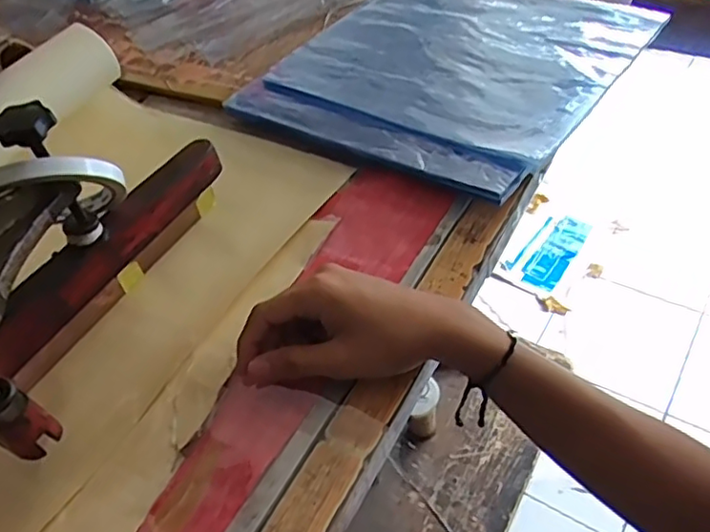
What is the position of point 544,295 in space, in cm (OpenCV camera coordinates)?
(45.0, 6.9, 146.0)

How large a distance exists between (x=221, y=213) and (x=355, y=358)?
0.721 feet

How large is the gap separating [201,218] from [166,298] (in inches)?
3.51

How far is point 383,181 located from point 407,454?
0.852 meters

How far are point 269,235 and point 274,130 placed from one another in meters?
0.130

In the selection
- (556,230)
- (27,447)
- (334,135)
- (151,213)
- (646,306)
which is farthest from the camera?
(556,230)

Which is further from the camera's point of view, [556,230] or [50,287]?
[556,230]

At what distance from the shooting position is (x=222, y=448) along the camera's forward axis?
38.0 cm

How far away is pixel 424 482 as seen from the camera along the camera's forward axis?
1227 millimetres

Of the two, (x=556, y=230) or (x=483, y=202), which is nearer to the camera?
(x=483, y=202)

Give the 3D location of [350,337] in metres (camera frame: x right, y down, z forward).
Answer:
(-0.003, 0.043, 0.377)

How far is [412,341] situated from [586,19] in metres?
0.424

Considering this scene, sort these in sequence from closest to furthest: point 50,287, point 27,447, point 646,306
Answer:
point 27,447 → point 50,287 → point 646,306

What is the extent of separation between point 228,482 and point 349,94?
367 mm

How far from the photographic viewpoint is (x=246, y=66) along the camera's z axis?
68.6 centimetres

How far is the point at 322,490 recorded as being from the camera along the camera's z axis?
364 millimetres

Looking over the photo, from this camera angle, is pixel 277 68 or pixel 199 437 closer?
pixel 199 437

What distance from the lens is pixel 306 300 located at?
38.2 cm

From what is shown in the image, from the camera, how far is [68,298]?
42.9 cm

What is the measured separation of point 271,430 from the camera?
38.9cm

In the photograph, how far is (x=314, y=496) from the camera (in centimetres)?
36.3

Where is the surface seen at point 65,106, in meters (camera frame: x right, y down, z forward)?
(-0.282, -0.156, 0.607)

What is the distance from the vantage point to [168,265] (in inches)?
19.77
